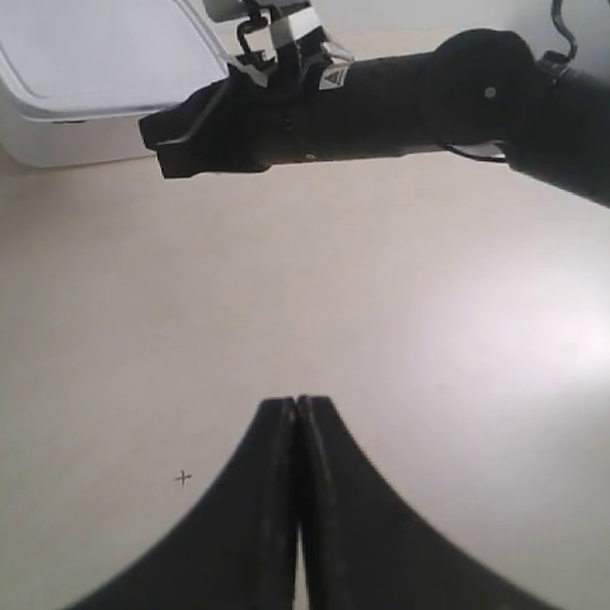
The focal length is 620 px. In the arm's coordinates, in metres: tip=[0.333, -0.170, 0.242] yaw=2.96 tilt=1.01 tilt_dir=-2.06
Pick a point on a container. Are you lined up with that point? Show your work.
Container: pixel (78, 89)
Going straight down, the gripper lands at: (68, 599)
Error right in the image ~ -0.058 m
Error up in the image ~ 0.307 m
Image right, in the arm's axes = (cos(yaw), sin(yaw)) = (cos(2.96), sin(2.96)) = (-0.984, 0.181)
Image up, in the arm's axes = (-sin(yaw), cos(yaw)) = (-0.181, -0.984)
Move = error right * image right + error up * image up = -0.058 * (-0.984, 0.181) + 0.307 * (-0.181, -0.984) = (0.002, -0.313) m
Target = tip + move = (0.333, -0.170) + (0.002, -0.313) = (0.335, -0.483) m
Length of the move = sqrt(0.002**2 + (-0.313)**2) = 0.313 m
Lined up (within 0.02 m)? 0.313 >= 0.02, so no
